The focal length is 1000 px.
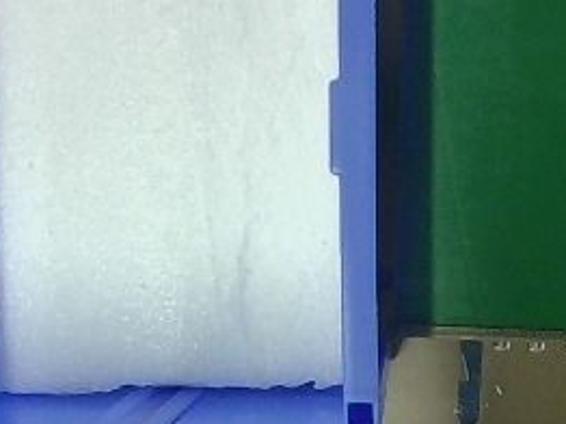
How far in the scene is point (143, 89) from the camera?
0.443 meters

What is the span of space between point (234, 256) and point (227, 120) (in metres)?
0.058

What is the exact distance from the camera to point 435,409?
459 millimetres

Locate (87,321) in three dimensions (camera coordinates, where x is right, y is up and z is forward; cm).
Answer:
(-8.6, -4.9, 44.8)

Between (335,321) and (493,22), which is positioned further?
(335,321)

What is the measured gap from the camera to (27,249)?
0.451 metres

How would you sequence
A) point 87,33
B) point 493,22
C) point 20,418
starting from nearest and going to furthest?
point 493,22 < point 20,418 < point 87,33

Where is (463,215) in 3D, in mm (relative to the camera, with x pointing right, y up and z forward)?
(70, -1, 387)

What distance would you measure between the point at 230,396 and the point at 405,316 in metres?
0.095

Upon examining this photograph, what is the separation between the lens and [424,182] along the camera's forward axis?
0.389 metres

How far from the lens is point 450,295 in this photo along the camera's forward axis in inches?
15.23

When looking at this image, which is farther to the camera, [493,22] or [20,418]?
[20,418]

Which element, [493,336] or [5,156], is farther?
[5,156]

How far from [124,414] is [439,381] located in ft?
0.477

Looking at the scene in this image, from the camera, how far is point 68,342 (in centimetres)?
44.9

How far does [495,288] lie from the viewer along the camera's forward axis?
1.261 feet

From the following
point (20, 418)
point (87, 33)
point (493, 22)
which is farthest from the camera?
point (87, 33)

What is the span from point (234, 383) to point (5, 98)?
6.22 inches

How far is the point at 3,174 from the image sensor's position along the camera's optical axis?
17.80 inches

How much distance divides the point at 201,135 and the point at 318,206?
0.192ft

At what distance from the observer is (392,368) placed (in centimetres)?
46.1

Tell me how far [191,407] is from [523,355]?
15.5cm

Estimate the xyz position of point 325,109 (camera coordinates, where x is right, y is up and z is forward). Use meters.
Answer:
(0.018, 0.043, 0.432)
